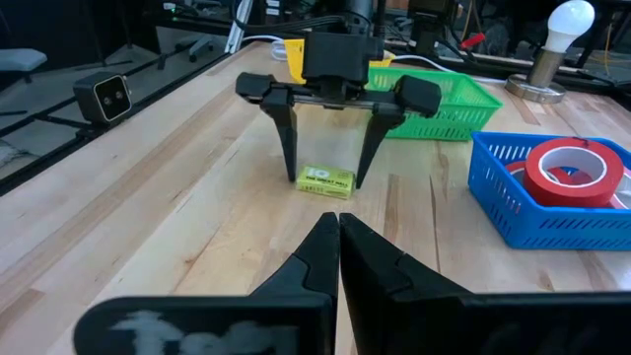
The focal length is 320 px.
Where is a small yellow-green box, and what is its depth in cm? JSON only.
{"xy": [322, 180], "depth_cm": 30.9}
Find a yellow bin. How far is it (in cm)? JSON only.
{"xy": [294, 44], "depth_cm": 52.3}
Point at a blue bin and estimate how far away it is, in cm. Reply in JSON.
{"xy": [535, 227], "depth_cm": 24.7}
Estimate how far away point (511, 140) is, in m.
0.319
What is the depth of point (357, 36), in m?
0.240
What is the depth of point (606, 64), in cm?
390.9
